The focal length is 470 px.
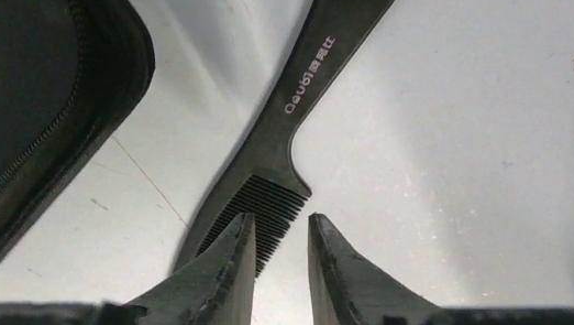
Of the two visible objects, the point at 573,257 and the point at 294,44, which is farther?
the point at 573,257

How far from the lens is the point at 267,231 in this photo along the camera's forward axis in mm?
195

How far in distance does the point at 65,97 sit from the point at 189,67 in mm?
45

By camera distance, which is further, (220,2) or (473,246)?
(473,246)

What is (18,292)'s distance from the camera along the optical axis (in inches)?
9.70

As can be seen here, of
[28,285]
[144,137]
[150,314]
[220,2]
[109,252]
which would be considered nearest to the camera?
[150,314]

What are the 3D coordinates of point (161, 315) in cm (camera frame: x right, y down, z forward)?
(-1.9, 2.3, 7.1)

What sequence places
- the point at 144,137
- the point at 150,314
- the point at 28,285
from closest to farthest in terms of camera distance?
the point at 150,314
the point at 144,137
the point at 28,285

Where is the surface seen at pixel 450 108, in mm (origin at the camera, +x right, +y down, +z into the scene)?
(53, -17, 154)

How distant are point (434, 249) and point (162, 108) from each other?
11.9 centimetres

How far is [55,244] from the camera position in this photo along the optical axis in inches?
8.66

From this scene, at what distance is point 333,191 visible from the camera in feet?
0.59

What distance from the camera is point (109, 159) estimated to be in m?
0.19

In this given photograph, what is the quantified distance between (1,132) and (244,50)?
0.259ft

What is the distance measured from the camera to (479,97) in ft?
0.49

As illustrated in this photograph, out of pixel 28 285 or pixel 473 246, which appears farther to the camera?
pixel 28 285

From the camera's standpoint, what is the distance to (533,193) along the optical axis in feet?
0.55

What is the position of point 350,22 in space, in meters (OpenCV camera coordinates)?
(0.019, -0.042, 0.143)

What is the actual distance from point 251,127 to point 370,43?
5.1 centimetres

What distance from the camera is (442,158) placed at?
0.17m

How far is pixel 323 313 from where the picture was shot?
0.10m

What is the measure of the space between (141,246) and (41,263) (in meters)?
0.06

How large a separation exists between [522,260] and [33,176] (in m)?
0.18
